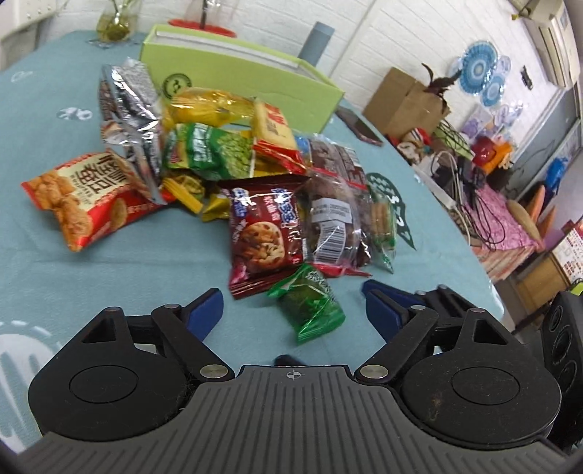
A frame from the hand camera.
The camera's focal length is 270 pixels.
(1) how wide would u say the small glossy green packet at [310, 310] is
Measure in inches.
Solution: Roughly 1.3 inches.
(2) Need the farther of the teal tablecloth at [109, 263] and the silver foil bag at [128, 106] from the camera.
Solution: The teal tablecloth.
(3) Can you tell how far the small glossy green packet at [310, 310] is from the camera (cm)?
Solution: Roughly 16.7 centimeters.
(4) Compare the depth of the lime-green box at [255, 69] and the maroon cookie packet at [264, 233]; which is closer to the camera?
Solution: The maroon cookie packet.
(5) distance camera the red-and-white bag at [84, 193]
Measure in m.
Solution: Roughly 0.137 meters.
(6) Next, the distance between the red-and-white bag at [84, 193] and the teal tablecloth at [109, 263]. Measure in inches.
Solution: Roughly 1.9 inches.
